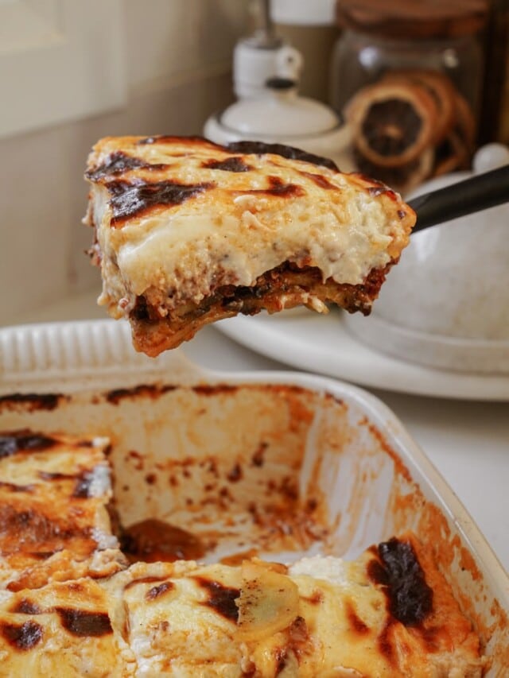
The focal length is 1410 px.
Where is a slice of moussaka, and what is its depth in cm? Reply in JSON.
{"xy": [234, 232], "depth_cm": 47.8}
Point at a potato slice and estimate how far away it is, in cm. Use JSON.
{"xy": [265, 602], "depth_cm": 50.6}
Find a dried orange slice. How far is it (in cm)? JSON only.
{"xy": [392, 122], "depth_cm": 80.5}
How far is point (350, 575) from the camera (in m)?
0.535
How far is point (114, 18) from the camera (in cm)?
75.4
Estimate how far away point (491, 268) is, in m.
0.659
